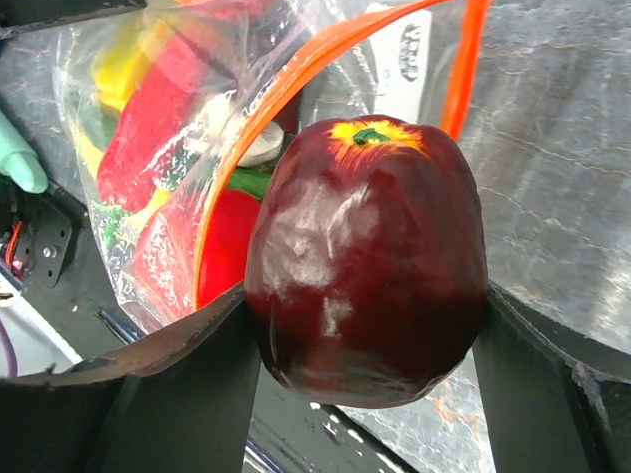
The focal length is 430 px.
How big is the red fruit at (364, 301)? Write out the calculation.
True size ≈ 7.9 cm
Endpoints: (353, 406), (384, 116)
Size in the image = sqrt((384 - 353)^2 + (406 - 116)^2) = 292 px
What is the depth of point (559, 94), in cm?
21.5
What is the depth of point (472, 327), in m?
0.116
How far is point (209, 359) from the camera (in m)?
0.091
